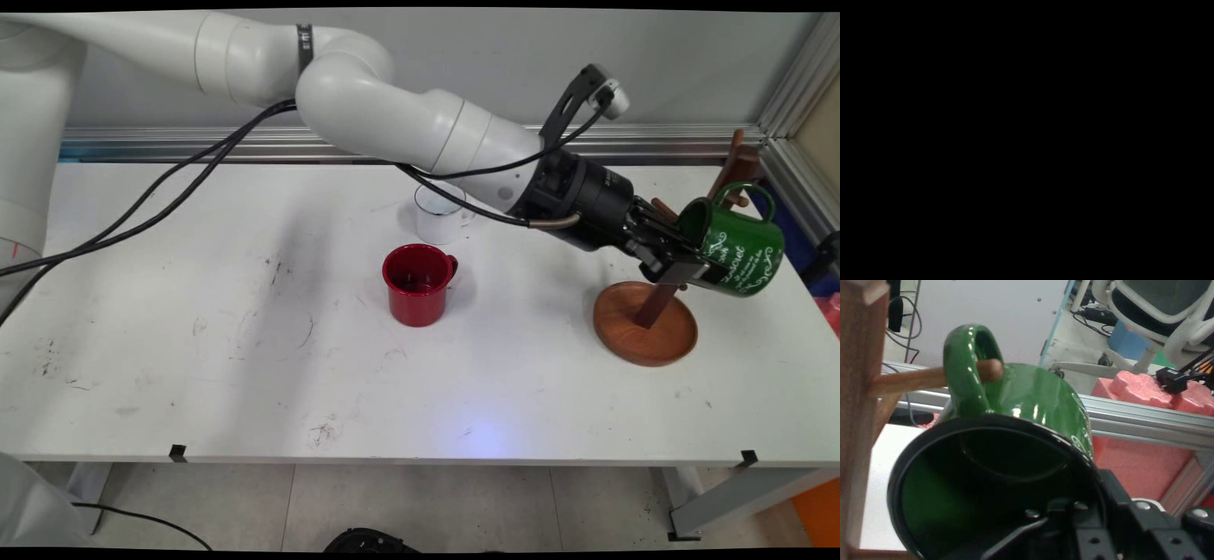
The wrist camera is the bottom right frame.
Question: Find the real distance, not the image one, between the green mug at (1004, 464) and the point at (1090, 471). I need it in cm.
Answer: Around 7.3 centimetres

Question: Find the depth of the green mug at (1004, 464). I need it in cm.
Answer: Around 21.6 centimetres

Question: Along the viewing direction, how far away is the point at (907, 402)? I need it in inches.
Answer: Around 29.9 inches

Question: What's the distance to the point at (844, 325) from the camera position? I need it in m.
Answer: Around 0.166 metres

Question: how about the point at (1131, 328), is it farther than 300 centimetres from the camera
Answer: No

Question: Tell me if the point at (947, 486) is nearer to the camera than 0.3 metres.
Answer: Yes

